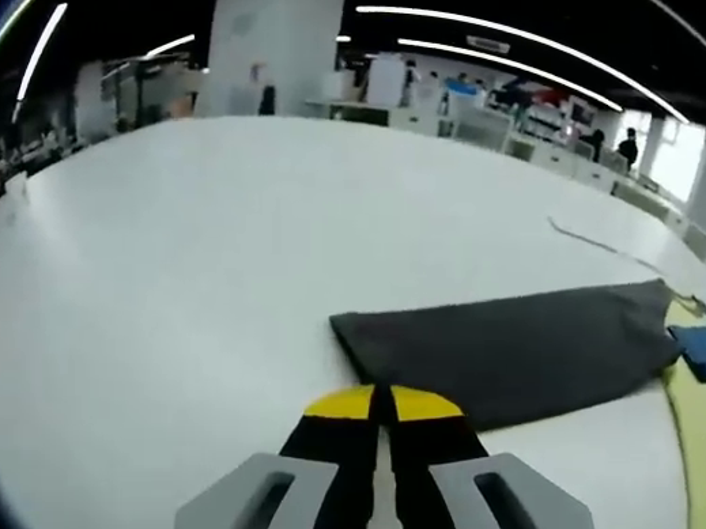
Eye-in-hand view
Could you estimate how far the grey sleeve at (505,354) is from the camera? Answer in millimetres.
165 mm
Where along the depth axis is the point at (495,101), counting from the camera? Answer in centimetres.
482.1 cm
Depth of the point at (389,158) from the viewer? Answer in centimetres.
56.1 cm
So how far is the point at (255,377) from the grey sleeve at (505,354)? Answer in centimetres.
15.7 cm
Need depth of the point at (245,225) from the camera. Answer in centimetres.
28.9 cm
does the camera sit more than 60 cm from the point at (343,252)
Nope
